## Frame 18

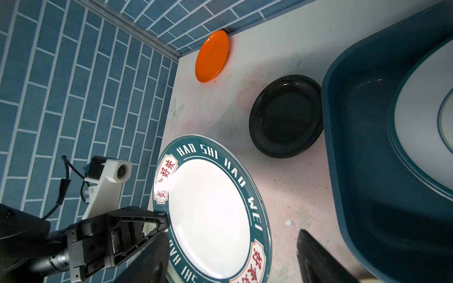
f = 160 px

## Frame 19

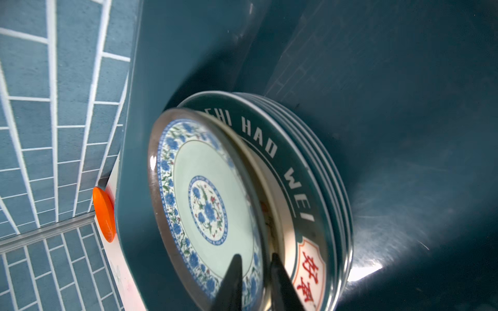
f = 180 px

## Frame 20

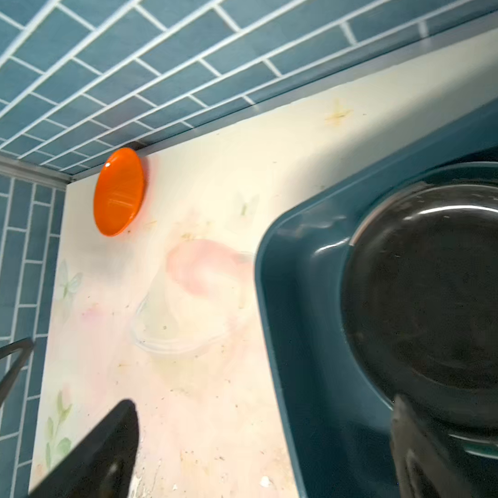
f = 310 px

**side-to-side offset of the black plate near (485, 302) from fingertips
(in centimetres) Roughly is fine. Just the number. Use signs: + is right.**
15

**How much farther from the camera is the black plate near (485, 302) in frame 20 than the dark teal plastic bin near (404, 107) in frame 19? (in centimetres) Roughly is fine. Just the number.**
11

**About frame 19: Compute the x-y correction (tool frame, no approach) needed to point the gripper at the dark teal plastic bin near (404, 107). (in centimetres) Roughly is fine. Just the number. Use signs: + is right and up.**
(8, 7)

